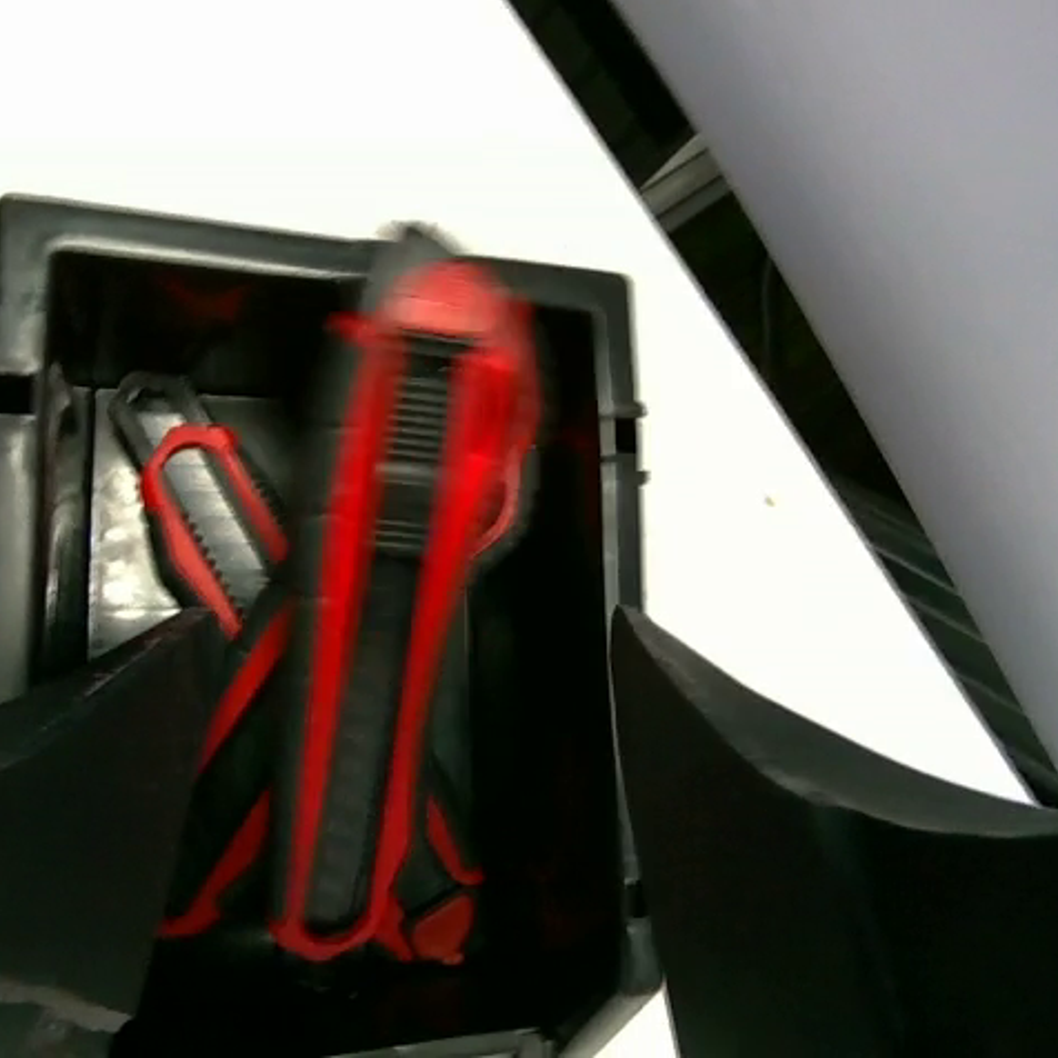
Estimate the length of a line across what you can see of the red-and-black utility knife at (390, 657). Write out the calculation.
Physical span ≈ 13.2 cm
Endpoints: (351, 951), (446, 250)
Span in the image = √((446 - 351)² + (951 - 250)²) = 707 px
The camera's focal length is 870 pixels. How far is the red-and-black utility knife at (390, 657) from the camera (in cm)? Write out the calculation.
Distance from the camera = focal length × physical span / span in the image = 870 × 13.2 / 707 = 16.2 cm
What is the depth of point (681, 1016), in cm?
10.7
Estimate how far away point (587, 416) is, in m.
0.17
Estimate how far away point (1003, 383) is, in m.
0.26
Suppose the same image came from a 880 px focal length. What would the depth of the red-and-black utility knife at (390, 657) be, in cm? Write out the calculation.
Distance from the camera = focal length × physical span / span in the image = 880 × 13.2 / 707 = 16.4 cm
